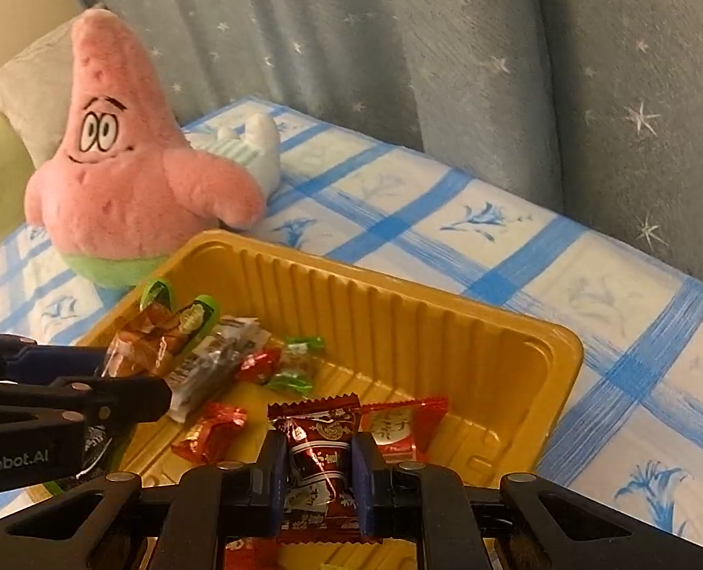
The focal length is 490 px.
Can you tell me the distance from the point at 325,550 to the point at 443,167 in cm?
36.1

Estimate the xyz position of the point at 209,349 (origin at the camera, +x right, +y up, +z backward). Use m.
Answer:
(-0.093, -0.042, -0.321)

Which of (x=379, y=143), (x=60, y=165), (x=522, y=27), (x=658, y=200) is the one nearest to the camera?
(x=522, y=27)

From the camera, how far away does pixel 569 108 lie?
0.406 meters

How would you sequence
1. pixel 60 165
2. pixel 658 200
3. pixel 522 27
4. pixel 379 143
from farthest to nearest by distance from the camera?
pixel 379 143
pixel 658 200
pixel 60 165
pixel 522 27

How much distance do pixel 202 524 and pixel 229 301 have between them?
29.9 cm

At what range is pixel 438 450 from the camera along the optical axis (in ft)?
0.846

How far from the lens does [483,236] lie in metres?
0.387

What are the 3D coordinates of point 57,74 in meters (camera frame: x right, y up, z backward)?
(-0.784, 0.595, -1.111)

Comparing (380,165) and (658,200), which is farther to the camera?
(380,165)

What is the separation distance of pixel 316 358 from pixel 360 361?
0.032 metres

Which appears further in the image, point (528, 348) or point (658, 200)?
point (658, 200)

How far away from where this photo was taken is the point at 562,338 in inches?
8.40

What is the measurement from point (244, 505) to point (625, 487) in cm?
21.4

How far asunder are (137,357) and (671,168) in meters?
0.415

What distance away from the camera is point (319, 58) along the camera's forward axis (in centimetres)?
62.9

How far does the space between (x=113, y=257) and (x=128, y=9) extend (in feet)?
3.581

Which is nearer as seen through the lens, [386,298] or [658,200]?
[386,298]

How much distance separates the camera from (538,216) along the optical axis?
0.387 meters

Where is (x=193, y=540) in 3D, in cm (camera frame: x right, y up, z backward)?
(-2.3, -3.8, -6.5)

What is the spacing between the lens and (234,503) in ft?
0.280

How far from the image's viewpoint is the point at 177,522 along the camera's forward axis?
0.070m

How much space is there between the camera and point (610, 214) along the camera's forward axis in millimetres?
449
